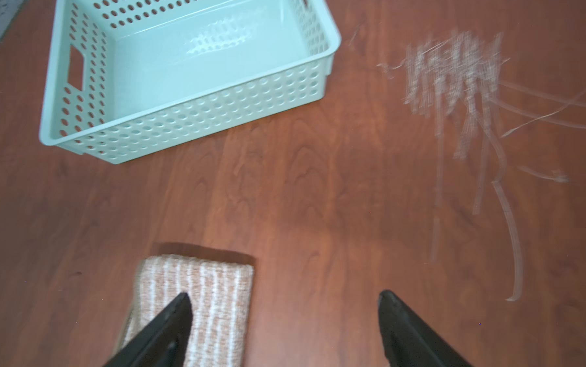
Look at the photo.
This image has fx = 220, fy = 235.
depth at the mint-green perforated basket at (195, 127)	279 mm
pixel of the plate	Not in the image
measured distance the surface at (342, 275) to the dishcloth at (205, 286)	151 mm
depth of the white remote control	No white remote control visible
